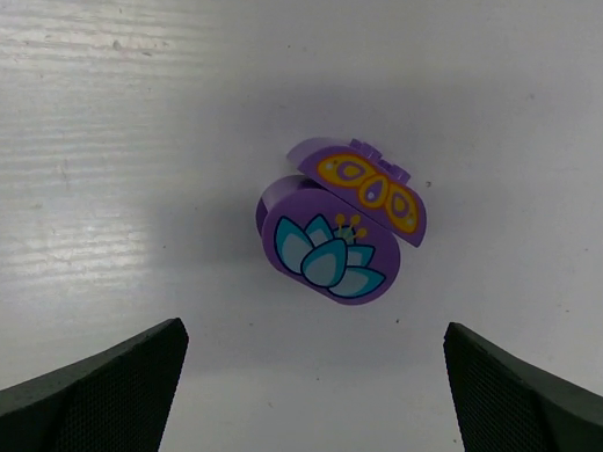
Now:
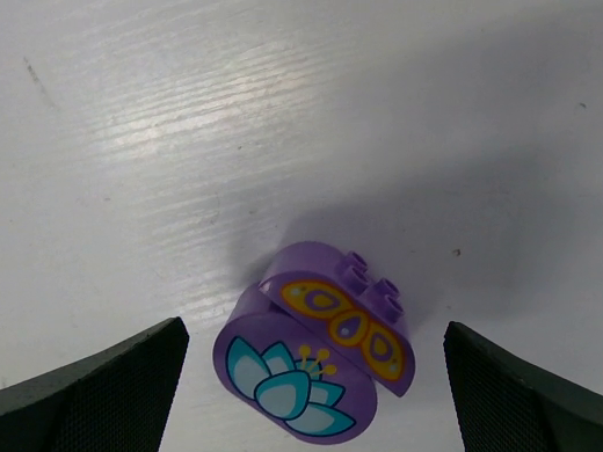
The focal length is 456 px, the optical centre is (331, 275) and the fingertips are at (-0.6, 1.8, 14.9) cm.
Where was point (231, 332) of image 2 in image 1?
[277, 213]
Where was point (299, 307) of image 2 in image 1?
[333, 180]
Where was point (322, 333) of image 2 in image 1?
[353, 200]
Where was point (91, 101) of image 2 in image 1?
out of view
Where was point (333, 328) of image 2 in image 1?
[361, 194]
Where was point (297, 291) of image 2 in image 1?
[330, 165]
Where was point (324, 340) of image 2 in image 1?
[355, 206]
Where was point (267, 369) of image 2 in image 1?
[310, 242]
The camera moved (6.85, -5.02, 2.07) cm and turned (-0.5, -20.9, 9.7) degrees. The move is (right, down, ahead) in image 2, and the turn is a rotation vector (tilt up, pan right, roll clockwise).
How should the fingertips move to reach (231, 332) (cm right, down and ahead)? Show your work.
Match in image 1: (277, 213)
Lens distortion: small
Corrected for the turn = (277, 213) rotated by (0.5, 20.9, -9.7) degrees = (435, 203)
Disparity in x = 435 - 231 = 204 px
Pixels from centre = 435 - 331 = 104 px
Depth = (focal length · move right - pixels from centre · move ahead) / disparity = (456 · 6.85 - 104 · 2.07) / 204 = (3123.6 - 215.28) / 204 = 2908.32 / 204 = 14.3 cm
Right of the camera = (x - centre x) · depth / focal length = (231 - 331) · 14.3 / 456 = -3.1 cm
Down from the camera = (y - centre y) · depth / focal length = (332 - 275) · 14.3 / 456 = 1.8 cm
Offset = (right, down, depth) - fingertips = (-3.1, 1.8, 14.3) - (-0.6, 1.8, 14.9) = (-2.5, 0.0, -0.6) cm
Would closing now pinch that exact spot? maybe
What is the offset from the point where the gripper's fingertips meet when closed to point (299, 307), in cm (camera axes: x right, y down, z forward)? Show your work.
Match in image 1: (333, 180)
Lens distortion: small
Corrected for the turn = (333, 180) rotated by (0.5, 20.9, -9.7) degrees = (488, 156)
Disparity in x = 488 - 299 = 189 px
Pixels from centre = 488 - 331 = 157 px
Depth = (focal length · move right - pixels from centre · move ahead) / disparity = (456 · 6.85 - 157 · 2.07) / 189 = (3123.6 - 324.99) / 189 = 2798.61 / 189 = 14.8 cm
Right of the camera = (x - centre x) · depth / focal length = (299 - 331) · 14.8 / 456 = -1.0 cm
Down from the camera = (y - centre y) · depth / focal length = (307 - 275) · 14.8 / 456 = 1.0 cm
Offset = (right, down, depth) - fingertips = (-1.0, 1.0, 14.8) - (-0.6, 1.8, 14.9) = (-0.4, -0.8, -0.1) cm
Would closing now pinch that exact spot? yes
